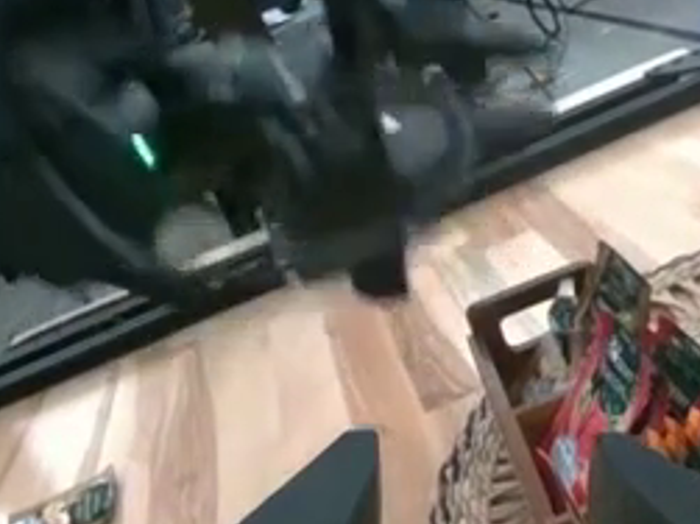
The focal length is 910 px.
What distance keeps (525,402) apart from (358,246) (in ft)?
0.38

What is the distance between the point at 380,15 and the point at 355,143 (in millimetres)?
51

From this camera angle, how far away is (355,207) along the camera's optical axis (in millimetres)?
366

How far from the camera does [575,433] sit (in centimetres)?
35.1

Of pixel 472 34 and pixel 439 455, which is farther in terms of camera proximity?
pixel 439 455

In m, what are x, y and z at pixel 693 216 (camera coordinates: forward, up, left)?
(0.605, 0.031, -0.233)

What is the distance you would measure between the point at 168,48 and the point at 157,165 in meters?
0.08

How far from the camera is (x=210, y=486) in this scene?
54.3cm

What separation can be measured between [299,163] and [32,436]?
472mm

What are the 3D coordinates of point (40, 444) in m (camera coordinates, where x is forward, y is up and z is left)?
(0.695, -0.140, 0.235)

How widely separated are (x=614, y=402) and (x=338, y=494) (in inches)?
10.62

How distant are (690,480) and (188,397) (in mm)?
600

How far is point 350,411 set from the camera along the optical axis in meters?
0.55

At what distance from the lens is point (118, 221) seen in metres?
0.31

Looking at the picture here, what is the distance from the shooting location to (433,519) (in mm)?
424

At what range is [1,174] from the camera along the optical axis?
0.31 m

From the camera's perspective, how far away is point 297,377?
2.040ft

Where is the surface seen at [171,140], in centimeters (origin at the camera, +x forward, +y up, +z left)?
(34.4, 4.5, 6.6)

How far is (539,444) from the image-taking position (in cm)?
38.5
